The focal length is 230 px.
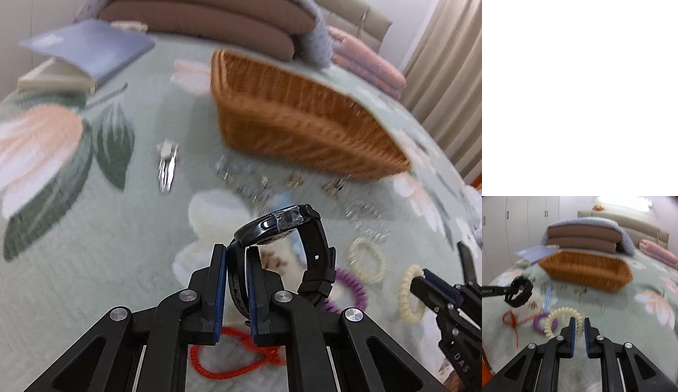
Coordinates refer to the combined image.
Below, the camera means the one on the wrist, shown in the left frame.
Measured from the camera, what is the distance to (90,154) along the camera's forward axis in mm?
175

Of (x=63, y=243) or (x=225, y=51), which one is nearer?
(x=63, y=243)

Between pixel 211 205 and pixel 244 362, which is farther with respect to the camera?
pixel 211 205

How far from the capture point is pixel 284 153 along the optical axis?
0.234m

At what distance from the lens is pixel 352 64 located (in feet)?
3.545

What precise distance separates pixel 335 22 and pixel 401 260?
1883 mm

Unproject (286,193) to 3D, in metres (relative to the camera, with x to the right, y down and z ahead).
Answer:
(0.045, -0.002, 0.223)

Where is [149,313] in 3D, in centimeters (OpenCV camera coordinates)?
(-3.3, 4.3, 7.0)

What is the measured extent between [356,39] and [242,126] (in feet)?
4.651

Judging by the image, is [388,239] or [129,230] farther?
[388,239]

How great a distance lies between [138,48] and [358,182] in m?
0.455

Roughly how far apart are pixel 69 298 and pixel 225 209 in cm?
14.0

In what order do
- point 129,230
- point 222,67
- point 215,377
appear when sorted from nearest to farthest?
point 215,377 → point 129,230 → point 222,67

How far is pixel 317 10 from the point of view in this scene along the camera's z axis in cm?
51.5

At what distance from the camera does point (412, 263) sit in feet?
0.732

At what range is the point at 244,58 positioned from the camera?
11.39 inches

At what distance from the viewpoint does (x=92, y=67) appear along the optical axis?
9.10 inches

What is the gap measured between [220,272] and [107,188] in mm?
127

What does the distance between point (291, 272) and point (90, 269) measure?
0.147 m

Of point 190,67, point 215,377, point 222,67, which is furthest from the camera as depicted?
point 190,67

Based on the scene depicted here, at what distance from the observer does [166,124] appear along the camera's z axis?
0.234 m

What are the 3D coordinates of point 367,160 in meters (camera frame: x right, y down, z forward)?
(0.143, -0.039, 0.227)

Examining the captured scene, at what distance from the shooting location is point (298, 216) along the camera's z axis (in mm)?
105
